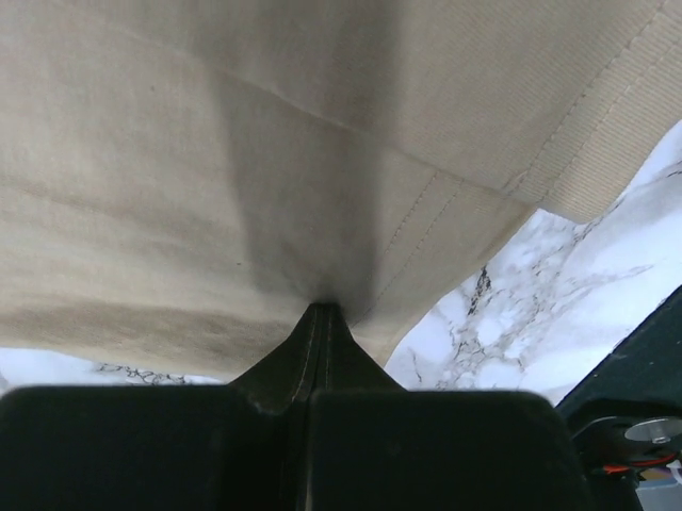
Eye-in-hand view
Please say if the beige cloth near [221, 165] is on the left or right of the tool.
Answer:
left
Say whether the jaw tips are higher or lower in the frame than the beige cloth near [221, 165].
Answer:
lower
